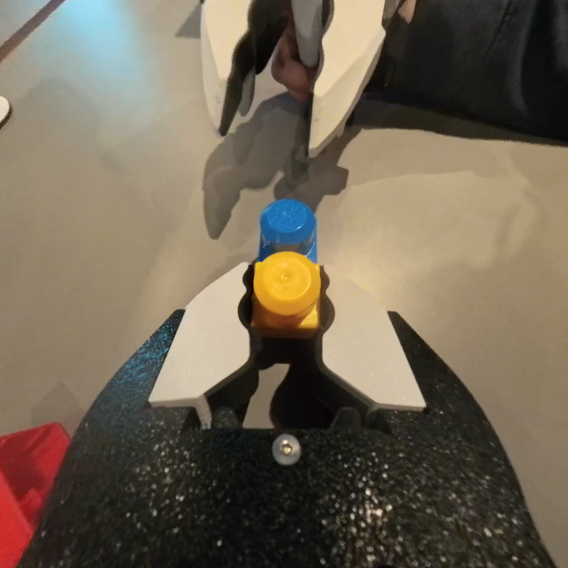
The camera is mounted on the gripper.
Distance from camera to pixel (543, 45): does it exceed 90 mm? Write 1 for yes and 0 for no.
Answer:
1
Depth reading at the single-stud yellow block near (285, 295)? Roughly is fine.
Answer:
90 mm
How far into the scene is pixel (468, 3), counting from the camera? Roughly is fine.
Answer:
165 mm
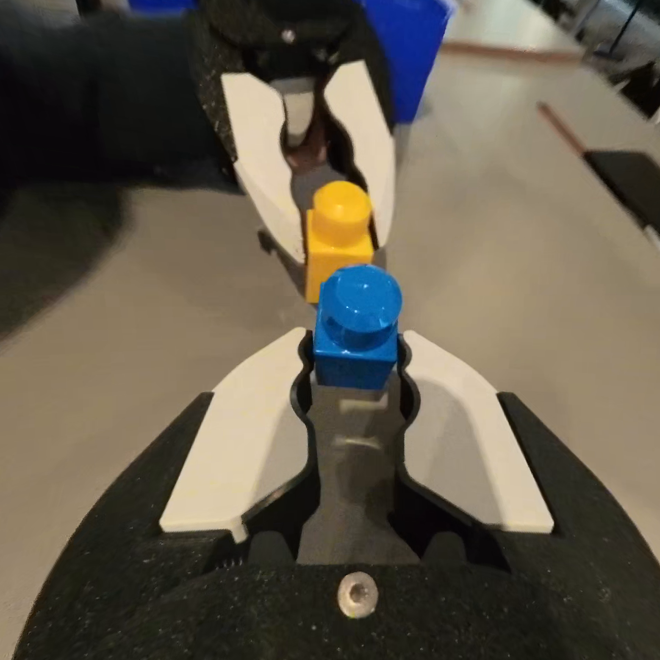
Distance from camera to the yellow block near (338, 239): does it exceed 76 mm? Write 1 for yes and 0 for no.
Answer:
1
Depth reading at the blue single-stud block near (356, 336)? Roughly is fine.
Answer:
113 mm
How far into the scene is pixel (526, 166), counting from the camera? Roughly is fine.
Answer:
399 mm
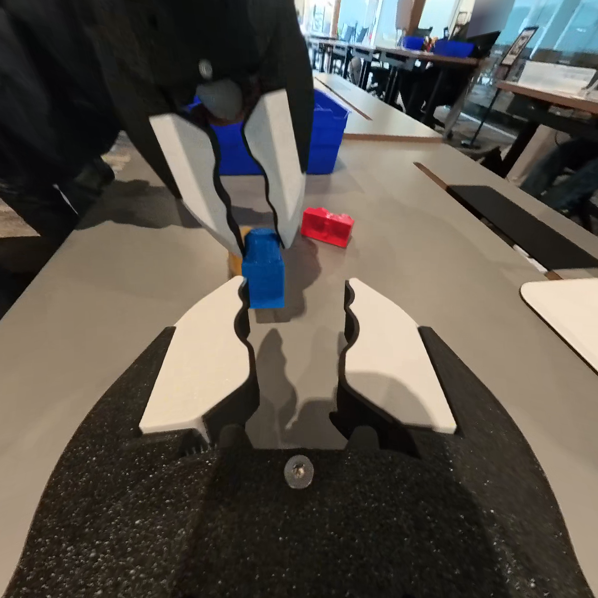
Distance from camera to the red block near (326, 226): does it exceed 220 mm? Write 1 for yes and 0 for no.
Answer:
1
Depth reading at pixel (7, 58)? Roughly is fine.
Answer:
183 mm
How far into the scene is the grey table near (420, 291), counting from the camera? Roughly is fine.
Answer:
282 mm
